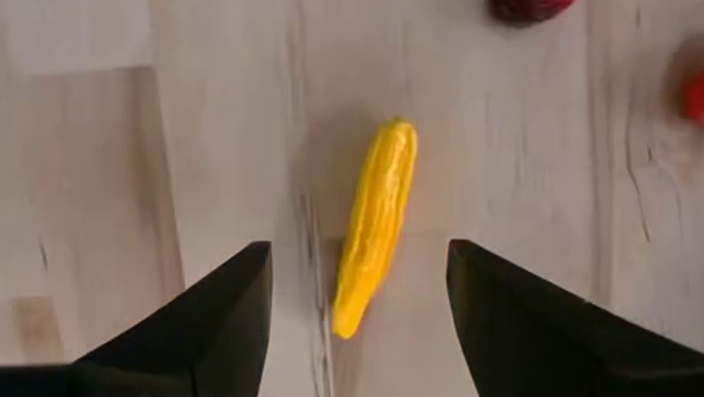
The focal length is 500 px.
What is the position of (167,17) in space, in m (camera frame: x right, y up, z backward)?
(-0.053, 0.052, -0.137)

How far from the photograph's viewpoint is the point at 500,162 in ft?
0.494

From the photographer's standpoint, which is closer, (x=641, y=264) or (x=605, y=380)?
(x=605, y=380)

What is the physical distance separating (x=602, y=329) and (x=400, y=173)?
3.03 inches

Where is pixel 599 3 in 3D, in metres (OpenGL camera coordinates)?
(0.069, 0.055, -0.142)

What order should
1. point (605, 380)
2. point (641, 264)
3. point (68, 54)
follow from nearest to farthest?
point (605, 380) → point (68, 54) → point (641, 264)

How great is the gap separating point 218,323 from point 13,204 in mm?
119

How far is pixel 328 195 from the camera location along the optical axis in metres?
0.151

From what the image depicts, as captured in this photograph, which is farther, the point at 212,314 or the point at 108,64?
the point at 108,64

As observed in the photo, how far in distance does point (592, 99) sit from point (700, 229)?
5.3 centimetres

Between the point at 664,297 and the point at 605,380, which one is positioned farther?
the point at 664,297

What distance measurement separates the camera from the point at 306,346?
161 millimetres

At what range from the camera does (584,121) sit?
0.488 ft

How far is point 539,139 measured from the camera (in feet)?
0.490

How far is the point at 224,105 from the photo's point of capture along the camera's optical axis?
0.471ft

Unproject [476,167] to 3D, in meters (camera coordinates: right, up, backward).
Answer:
(0.037, 0.009, -0.151)

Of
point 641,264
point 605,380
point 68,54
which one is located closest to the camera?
point 605,380

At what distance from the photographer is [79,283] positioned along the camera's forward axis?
15.4 centimetres

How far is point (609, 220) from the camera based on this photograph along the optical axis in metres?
0.156

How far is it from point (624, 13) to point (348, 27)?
3.06 inches

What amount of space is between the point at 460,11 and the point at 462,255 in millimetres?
76

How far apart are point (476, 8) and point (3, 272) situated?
0.165m

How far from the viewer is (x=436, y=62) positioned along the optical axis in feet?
0.470
